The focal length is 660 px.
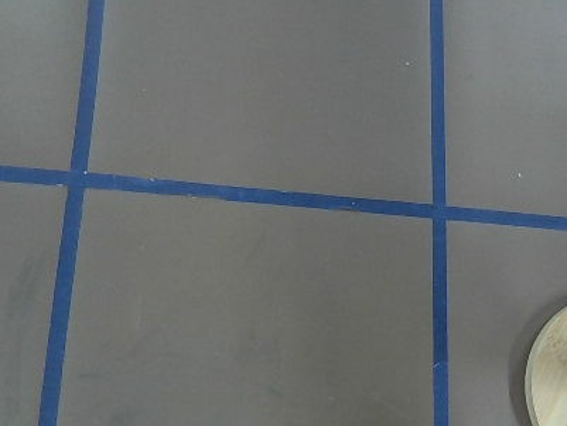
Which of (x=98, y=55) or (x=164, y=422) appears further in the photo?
(x=98, y=55)

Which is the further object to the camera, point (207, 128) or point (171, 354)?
point (207, 128)

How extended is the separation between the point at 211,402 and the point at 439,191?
0.677ft

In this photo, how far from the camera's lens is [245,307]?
16.17 inches

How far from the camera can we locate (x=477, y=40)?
48.6cm

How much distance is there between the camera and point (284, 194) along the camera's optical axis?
43.4cm

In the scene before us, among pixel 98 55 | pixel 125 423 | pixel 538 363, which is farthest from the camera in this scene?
pixel 98 55

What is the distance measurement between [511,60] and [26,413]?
1.323 feet

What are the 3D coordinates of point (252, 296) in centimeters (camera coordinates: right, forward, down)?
(-2.0, 41.3, 5.3)

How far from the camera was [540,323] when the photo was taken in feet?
1.426

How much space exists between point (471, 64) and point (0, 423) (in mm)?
388

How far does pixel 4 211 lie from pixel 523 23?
386mm

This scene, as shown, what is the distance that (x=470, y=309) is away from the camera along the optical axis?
1.413 feet

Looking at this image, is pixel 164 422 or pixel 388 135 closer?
pixel 164 422

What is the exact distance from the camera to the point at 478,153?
1.514ft

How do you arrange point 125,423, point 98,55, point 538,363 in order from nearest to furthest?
point 125,423, point 538,363, point 98,55

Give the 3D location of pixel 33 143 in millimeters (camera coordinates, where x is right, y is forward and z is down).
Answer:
(-155, 420, -42)

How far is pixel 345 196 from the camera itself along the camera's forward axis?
1.442 ft

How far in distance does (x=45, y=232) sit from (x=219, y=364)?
0.433 feet

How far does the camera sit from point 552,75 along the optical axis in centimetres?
48.7

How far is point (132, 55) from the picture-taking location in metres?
0.445

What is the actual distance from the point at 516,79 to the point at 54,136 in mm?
323

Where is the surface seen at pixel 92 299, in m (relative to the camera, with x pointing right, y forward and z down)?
(-0.114, 0.399, 0.052)
